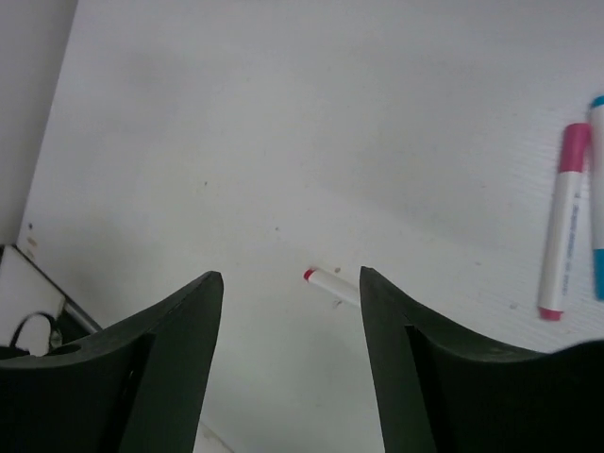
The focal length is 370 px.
<question>Can you estimate how far the surface at <573, 290> is from the surface at <310, 82>?
(A) 43.7 cm
(B) 25.8 cm
(C) 73.9 cm
(D) 15.3 cm</question>
<answer>(B)</answer>
<question>Where along the depth axis is the surface at <195, 374>, counting from the camera?
(A) 11.1 cm
(B) 22.3 cm
(C) 5.5 cm
(D) 2.7 cm</question>
<answer>(A)</answer>
<question>Quick one: depth of the surface at <573, 290>?
(A) 14.0 cm
(B) 23.1 cm</question>
<answer>(B)</answer>
<question>Which lies at a shorter distance from the camera: the surface at <131, 280> or the surface at <562, 95>?
(A) the surface at <562, 95>
(B) the surface at <131, 280></question>
<answer>(A)</answer>
